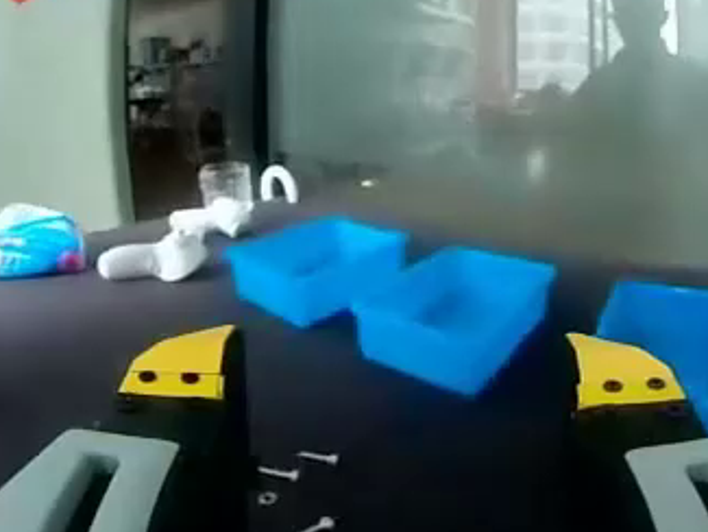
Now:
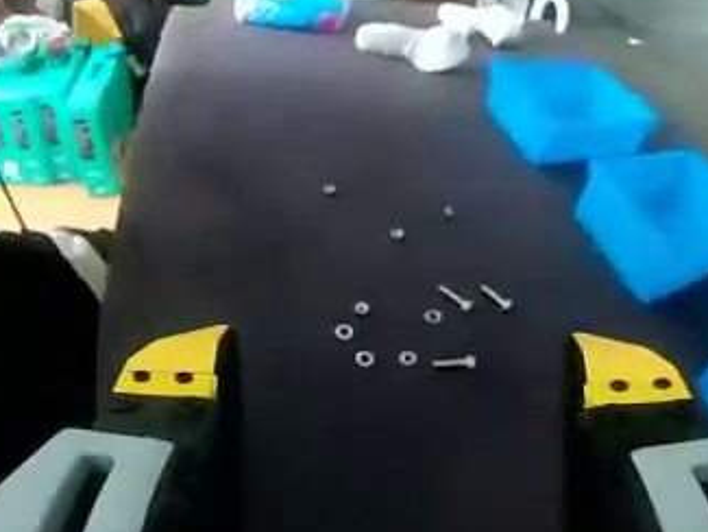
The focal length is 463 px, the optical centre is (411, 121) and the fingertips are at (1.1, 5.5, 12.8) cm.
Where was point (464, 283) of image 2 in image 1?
[281, 457]
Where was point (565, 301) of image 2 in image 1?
[394, 429]
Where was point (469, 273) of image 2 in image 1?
[282, 450]
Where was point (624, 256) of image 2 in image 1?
[428, 367]
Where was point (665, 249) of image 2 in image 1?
[466, 341]
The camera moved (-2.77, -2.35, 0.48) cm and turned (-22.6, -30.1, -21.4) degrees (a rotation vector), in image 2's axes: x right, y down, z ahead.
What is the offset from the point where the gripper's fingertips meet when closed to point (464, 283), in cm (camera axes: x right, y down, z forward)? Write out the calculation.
Same point in image 1: (281, 457)
Lens distortion: too large to triangulate
Depth ≈ 29.4 cm
Right of the camera ≈ 3.5 cm
Down from the camera ≈ 10.8 cm
From the fingertips = (right, down, depth) - fingertips = (3.5, 10.8, 29.4) - (1.1, 5.5, 12.8) = (2.4, 5.3, 16.6) cm
Is that point where the fingertips would close? no
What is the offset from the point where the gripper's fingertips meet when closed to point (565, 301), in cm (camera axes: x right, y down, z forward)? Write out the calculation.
Same point in image 1: (394, 429)
Lens distortion: too large to triangulate
Depth ≈ 29.5 cm
Right of the camera ≈ 10.8 cm
Down from the camera ≈ 12.6 cm
From the fingertips = (right, down, depth) - fingertips = (10.8, 12.6, 29.5) - (1.1, 5.5, 12.8) = (9.7, 7.1, 16.7) cm
Is that point where the fingertips would close? no
